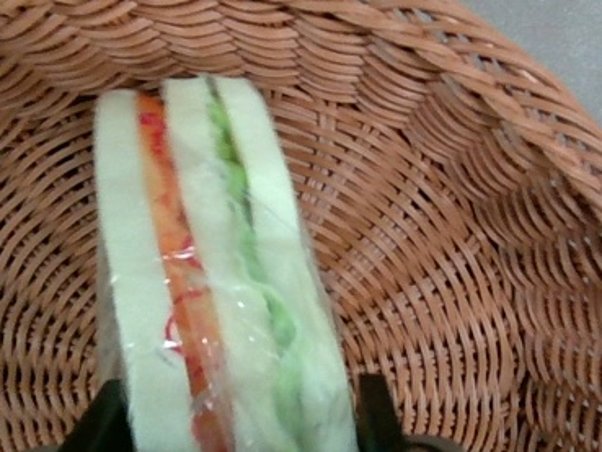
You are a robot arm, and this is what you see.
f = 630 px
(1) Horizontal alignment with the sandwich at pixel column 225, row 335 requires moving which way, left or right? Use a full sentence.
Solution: For alignment with the sandwich at pixel column 225, row 335, the direction of travel is left.
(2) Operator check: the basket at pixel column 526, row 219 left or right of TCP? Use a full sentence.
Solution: From the hand's current position, the basket at pixel column 526, row 219 is to the right.
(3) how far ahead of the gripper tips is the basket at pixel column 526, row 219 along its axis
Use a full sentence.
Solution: The approach depth from the fingertips to the basket at pixel column 526, row 219 is about 0.041 m.
